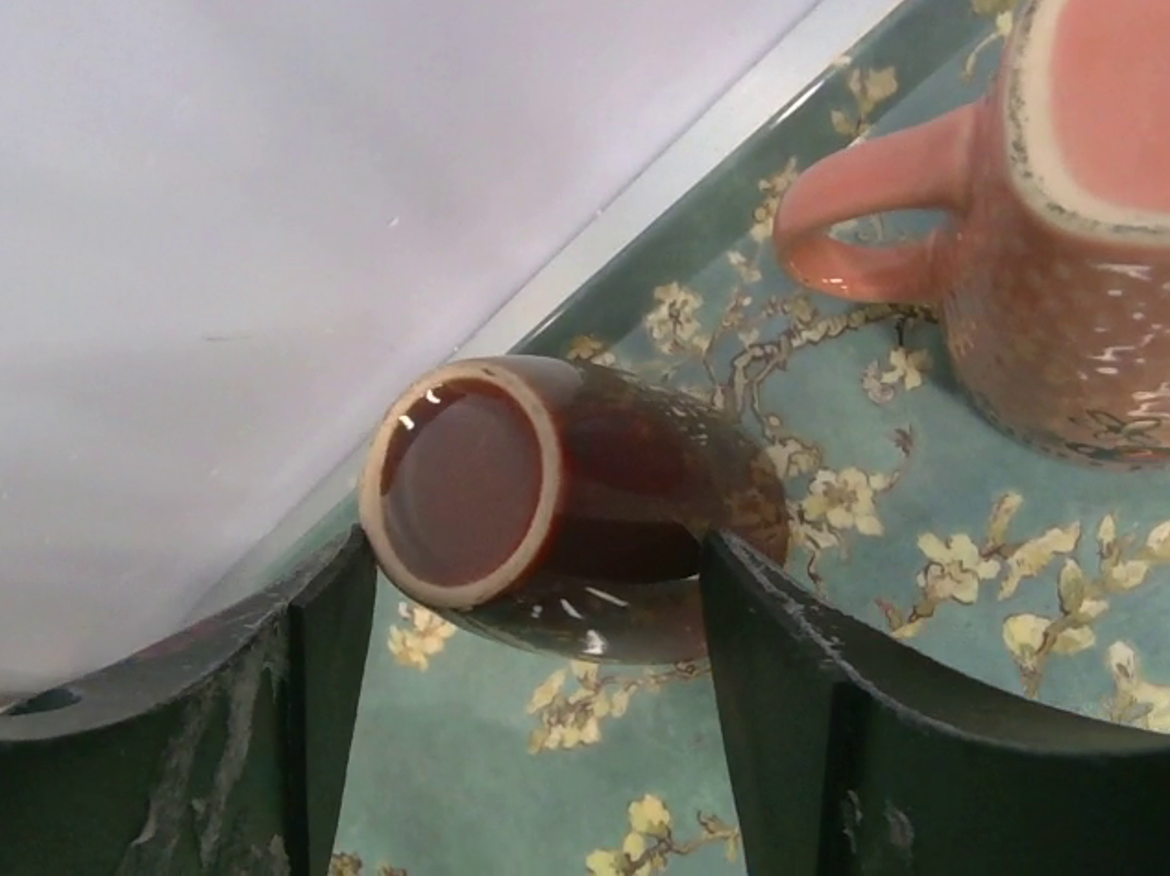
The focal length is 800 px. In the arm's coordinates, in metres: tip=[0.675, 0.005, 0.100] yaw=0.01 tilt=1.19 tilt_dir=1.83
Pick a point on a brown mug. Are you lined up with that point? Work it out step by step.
Brown mug: pixel (553, 477)
Spot straight below the gripper: (540, 548)
Offset right in the picture: about 0.020 m
Offset up in the picture: about 0.007 m
Picture right, in the arm's axes = (cos(yaw), sin(yaw)) = (cos(0.01), sin(0.01)) = (1.000, 0.010)
Picture up, in the arm's axes = (-sin(yaw), cos(yaw)) = (-0.010, 1.000)
Move = offset right * picture right + offset up * picture up = 0.020 * (1.000, 0.010) + 0.007 * (-0.010, 1.000) = (0.020, 0.007) m
New position = tip + move = (0.675, 0.005) + (0.020, 0.007) = (0.695, 0.012) m
Distance to move = sqrt(0.020^2 + 0.007^2) = 0.021 m
Lined up (within 0.02 m)? 0.021 >= 0.02, so no
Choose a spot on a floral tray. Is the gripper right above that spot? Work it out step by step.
Floral tray: pixel (1124, 594)
Spot straight below the gripper: (540, 548)
Offset right in the picture: about 0.095 m
Offset up in the picture: about -0.008 m
Picture right, in the arm's axes = (cos(yaw), sin(yaw)) = (cos(0.01), sin(0.01)) = (1.000, 0.010)
Picture up, in the arm's axes = (-sin(yaw), cos(yaw)) = (-0.010, 1.000)
Move = offset right * picture right + offset up * picture up = 0.095 * (1.000, 0.010) + (-0.008) * (-0.010, 1.000) = (0.095, -0.007) m
New position = tip + move = (0.675, 0.005) + (0.095, -0.007) = (0.770, -0.002) m
Distance to move = sqrt(0.095^2 + (-0.007)^2) = 0.095 m
Lined up (within 0.02 m)? 0.095 >= 0.02, so no
